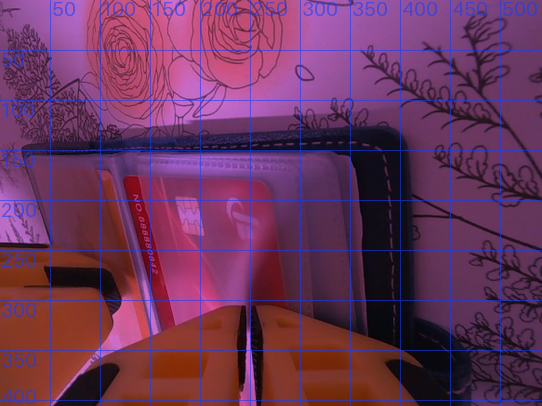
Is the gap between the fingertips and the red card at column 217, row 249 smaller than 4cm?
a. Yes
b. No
a
